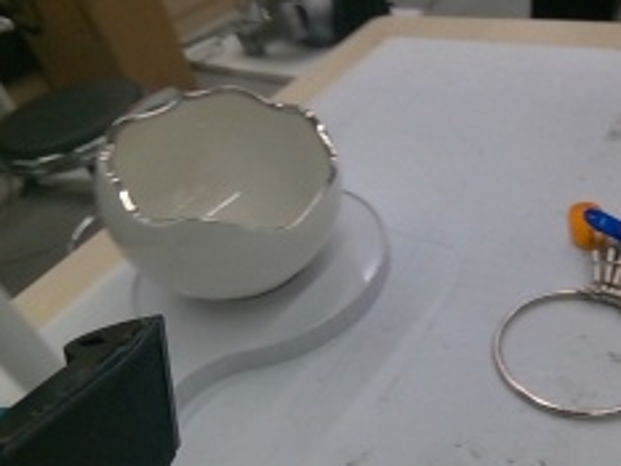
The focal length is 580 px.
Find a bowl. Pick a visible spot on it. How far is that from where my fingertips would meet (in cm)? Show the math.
Where the fingertips would meet: pixel (444, 341), depth ~ 11.2 cm
Bowl: pixel (217, 163), depth ~ 36.7 cm
Forward = object depth - fingertip depth = 36.7 - 11.2 = 25.5 cm
Right of the fingertips ~ -12.0 cm
Down from the fingertips ~ -9.8 cm
Total distance = sqrt(forward**2 + right**2 + down**2) = sqrt(25.5**2 + (-12.0)**2 + (-9.8)**2) = 29.8 cm
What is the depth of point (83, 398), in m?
0.066
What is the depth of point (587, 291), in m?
0.328
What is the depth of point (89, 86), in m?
1.268
